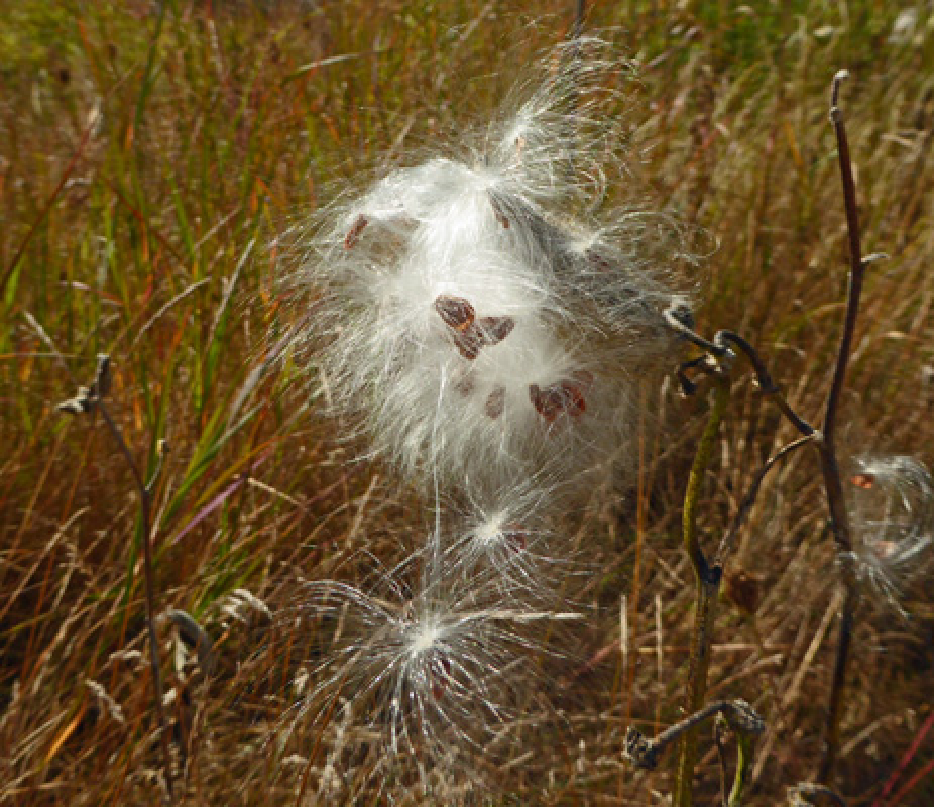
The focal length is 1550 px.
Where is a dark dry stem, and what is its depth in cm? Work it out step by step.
Location: (826, 440)
Edge pixels: (826, 779), (844, 71)
Apparent size = √((844 − 826)² + (779 − 71)²) = 708 px
Actual size ≈ 14.5 cm
Depth = focal length × actual size / apparent size = 1550 × 14.5 / 708 = 31.7 cm
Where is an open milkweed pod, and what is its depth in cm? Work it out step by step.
Location: (497, 291)
Edge pixels: (412, 477), (606, 49)
Apparent size = √((606 − 412)² + (477 − 49)²) = 470 px
Actual size ≈ 9.3 cm
Depth = focal length × actual size / apparent size = 1550 × 9.3 / 470 = 30.7 cm
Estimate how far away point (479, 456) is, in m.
0.312
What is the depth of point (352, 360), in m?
0.316
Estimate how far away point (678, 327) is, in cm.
27.9
